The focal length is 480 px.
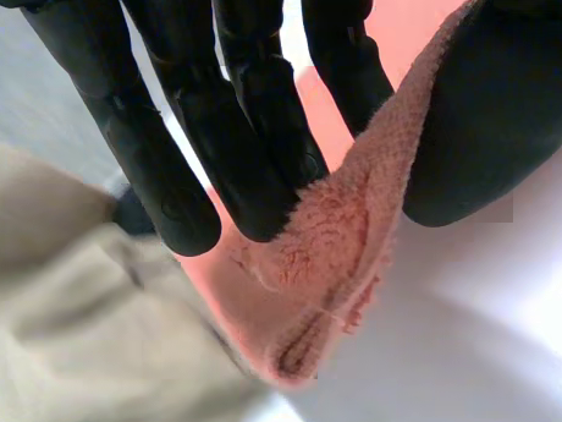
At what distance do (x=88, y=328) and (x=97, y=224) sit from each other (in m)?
0.129

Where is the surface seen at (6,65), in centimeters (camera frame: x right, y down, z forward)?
(-33.4, -17.7, 62.5)

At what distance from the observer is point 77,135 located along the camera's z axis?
0.679m

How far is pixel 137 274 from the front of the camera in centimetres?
32.5

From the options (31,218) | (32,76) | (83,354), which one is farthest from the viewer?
(32,76)

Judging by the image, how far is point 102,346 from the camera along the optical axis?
24.9 centimetres

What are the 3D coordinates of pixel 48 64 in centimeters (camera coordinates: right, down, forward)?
(-29.4, -18.5, 64.4)

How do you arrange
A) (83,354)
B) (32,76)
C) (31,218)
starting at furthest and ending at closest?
(32,76), (31,218), (83,354)

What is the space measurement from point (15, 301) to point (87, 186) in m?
0.103

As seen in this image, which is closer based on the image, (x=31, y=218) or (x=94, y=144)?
(x=31, y=218)

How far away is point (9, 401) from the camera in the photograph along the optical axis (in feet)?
0.790

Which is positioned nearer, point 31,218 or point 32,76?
point 31,218

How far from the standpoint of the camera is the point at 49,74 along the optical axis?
64.8 centimetres

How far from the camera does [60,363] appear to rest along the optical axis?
0.789 feet

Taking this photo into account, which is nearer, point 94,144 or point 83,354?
point 83,354

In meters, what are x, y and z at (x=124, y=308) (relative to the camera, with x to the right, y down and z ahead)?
(-0.087, 0.054, 0.269)

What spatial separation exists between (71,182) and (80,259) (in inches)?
2.49

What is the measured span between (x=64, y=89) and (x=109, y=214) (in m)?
0.356

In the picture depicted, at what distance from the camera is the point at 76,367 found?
240 mm

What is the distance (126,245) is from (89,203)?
0.044 m

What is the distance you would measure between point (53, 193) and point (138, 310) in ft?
0.372

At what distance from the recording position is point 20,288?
0.295 meters

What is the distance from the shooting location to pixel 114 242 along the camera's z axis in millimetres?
324
